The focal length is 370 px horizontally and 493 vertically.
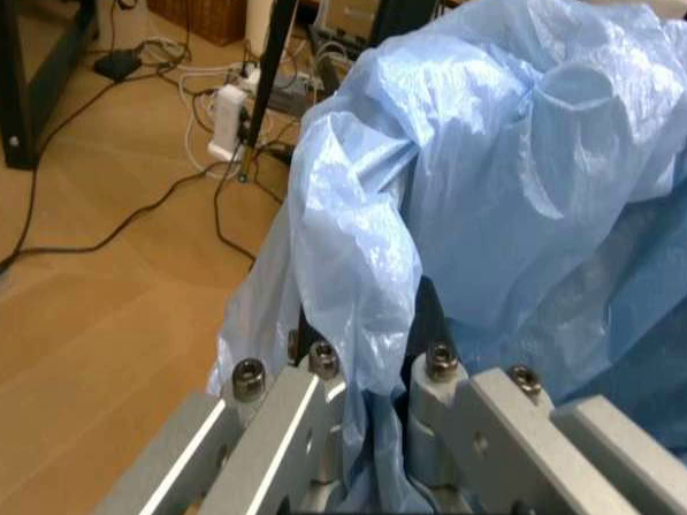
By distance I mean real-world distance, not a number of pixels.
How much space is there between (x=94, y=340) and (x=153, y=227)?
0.925ft

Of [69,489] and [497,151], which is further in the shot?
[69,489]

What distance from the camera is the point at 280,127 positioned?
4.733 ft

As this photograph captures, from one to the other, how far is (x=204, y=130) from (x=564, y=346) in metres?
1.275

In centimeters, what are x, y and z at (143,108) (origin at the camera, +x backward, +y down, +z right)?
(-120.7, -36.7, -66.1)

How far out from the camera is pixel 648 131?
116 mm

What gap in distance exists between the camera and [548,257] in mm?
130

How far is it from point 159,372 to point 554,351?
70.0 centimetres

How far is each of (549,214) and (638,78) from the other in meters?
0.039

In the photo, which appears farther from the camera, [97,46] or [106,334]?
[97,46]

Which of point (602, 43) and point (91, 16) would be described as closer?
point (602, 43)

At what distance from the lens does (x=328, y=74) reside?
1.523 metres

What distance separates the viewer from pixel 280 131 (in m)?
1.416

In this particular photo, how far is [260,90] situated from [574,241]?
0.983 meters

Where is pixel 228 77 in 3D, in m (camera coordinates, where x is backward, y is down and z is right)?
(-1.534, -0.558, -0.477)

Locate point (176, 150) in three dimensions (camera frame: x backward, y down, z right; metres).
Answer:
(-1.130, -0.247, -0.513)

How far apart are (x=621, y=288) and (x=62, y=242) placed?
38.10 inches

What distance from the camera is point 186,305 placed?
0.801m

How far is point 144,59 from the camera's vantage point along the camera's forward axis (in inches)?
55.29

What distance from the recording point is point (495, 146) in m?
0.120

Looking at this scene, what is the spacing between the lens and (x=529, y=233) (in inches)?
4.94

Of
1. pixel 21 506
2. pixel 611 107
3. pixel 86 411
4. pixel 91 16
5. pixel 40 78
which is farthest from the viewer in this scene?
pixel 91 16

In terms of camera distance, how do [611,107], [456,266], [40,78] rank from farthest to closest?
[40,78]
[456,266]
[611,107]
